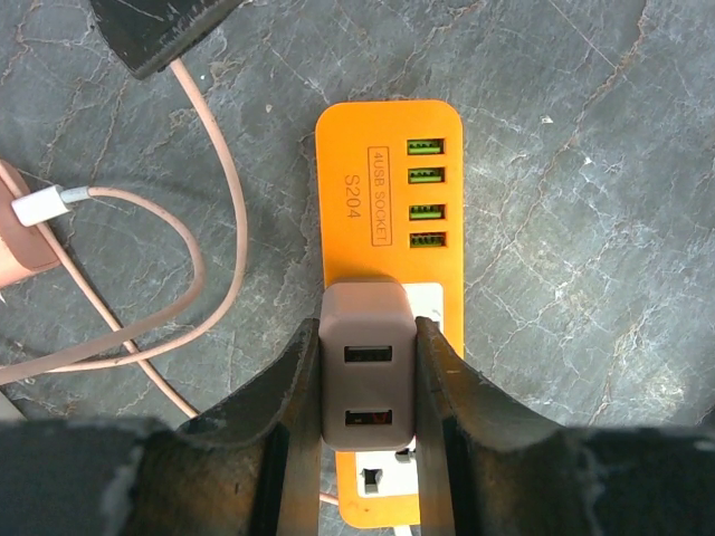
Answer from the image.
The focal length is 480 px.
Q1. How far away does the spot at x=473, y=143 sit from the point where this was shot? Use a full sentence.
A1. The camera sees the spot at x=473, y=143 at a depth of 7.5 inches.

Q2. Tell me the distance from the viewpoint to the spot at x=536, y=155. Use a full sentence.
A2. The spot at x=536, y=155 lies at roughly 7.5 inches from the camera.

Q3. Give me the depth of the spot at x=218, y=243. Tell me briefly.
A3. The spot at x=218, y=243 is at a depth of 7.6 inches.

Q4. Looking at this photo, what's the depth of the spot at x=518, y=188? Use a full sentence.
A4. Seen from the camera, the spot at x=518, y=188 lies at a depth of 7.6 inches.

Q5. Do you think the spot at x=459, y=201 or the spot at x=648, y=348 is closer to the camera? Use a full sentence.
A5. For the spot at x=459, y=201 versus the spot at x=648, y=348, closer to the camera is the spot at x=459, y=201.

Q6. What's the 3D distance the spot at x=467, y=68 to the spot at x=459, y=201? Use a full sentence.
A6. The 3D distance between the spot at x=467, y=68 and the spot at x=459, y=201 comes to 2.3 inches.

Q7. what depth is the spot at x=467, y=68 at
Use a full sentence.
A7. Seen from the camera, the spot at x=467, y=68 lies at a depth of 7.2 inches.

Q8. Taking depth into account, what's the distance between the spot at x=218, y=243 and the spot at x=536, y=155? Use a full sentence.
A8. In the real scene, the spot at x=218, y=243 and the spot at x=536, y=155 are separated by 5.2 inches, point to point.

